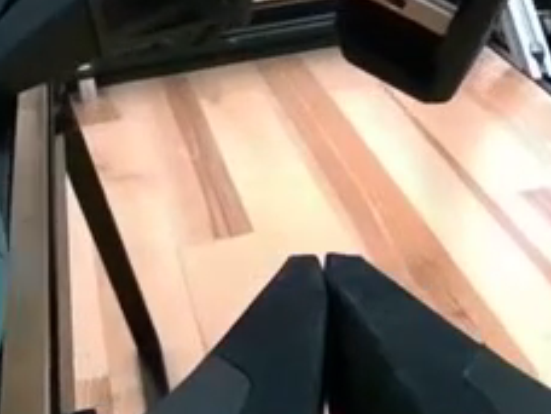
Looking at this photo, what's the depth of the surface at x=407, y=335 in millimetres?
around 78 mm

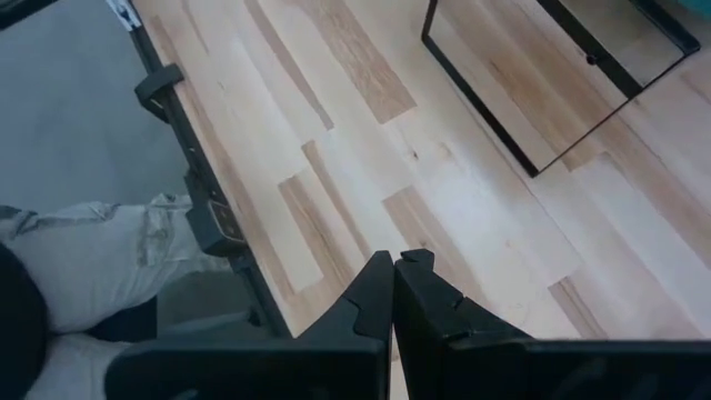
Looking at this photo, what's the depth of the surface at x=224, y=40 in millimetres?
around 450 mm

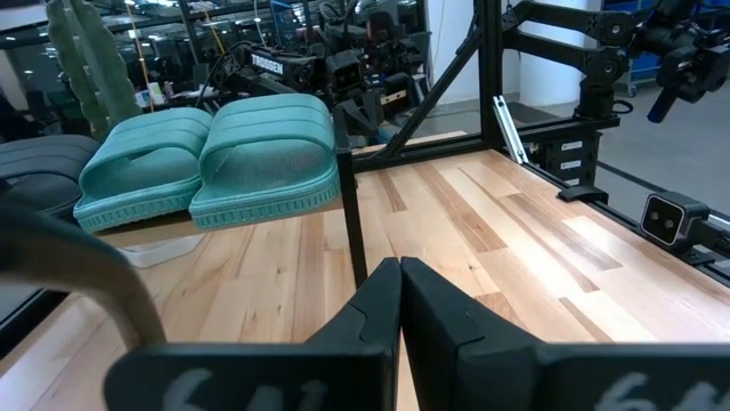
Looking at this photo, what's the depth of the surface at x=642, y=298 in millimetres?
around 337 mm

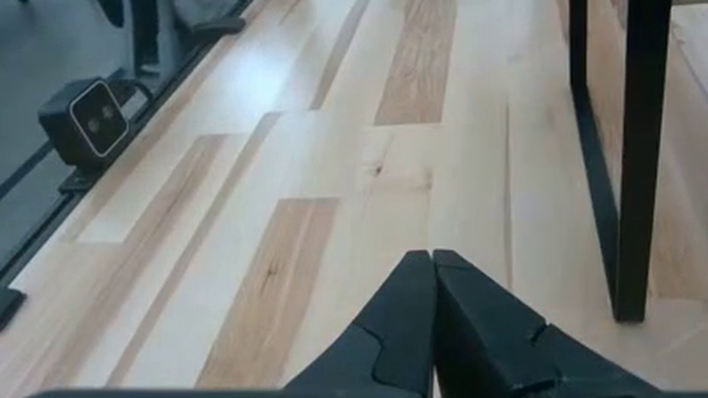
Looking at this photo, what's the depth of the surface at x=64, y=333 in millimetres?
around 292 mm

